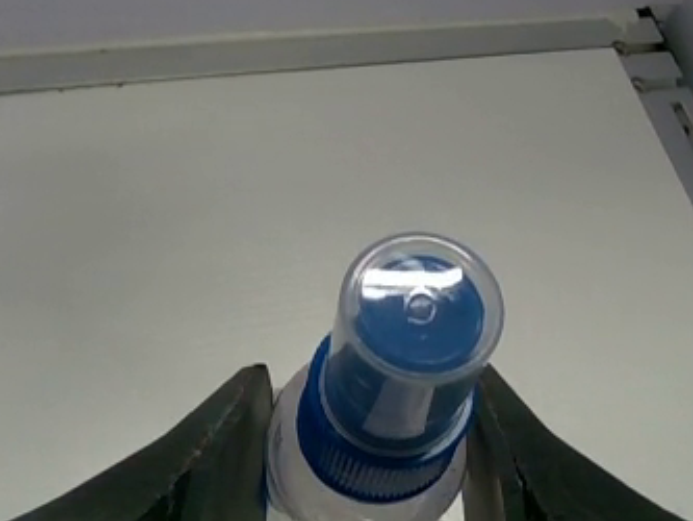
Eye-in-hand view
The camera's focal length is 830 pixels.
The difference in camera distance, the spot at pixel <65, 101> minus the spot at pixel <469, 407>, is 0.29 m.
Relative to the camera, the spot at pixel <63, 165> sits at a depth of 0.39 m.
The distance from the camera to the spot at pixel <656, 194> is 0.44 m.
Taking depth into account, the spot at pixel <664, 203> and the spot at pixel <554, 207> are 0.07 m apart.
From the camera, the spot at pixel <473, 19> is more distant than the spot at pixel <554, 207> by 0.07 m.
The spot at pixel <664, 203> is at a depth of 0.44 m.
